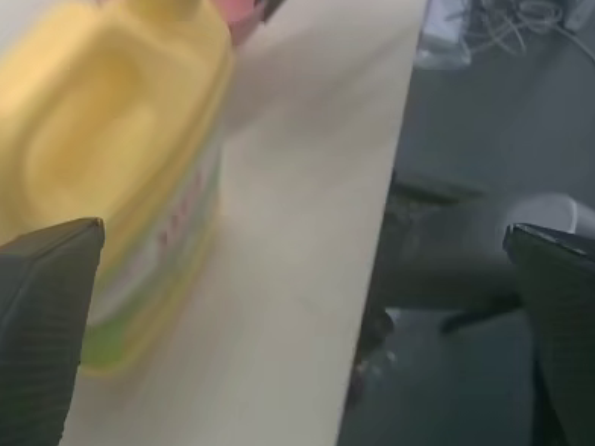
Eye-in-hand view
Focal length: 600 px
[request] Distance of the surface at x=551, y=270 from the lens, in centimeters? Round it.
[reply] about 9 cm
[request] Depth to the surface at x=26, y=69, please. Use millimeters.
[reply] about 173 mm
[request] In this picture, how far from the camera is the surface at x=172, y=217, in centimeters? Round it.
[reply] about 25 cm
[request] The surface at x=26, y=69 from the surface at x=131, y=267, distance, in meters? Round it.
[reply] about 0.09 m
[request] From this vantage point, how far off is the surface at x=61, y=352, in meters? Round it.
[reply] about 0.08 m
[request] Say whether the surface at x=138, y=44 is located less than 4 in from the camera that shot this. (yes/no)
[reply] no
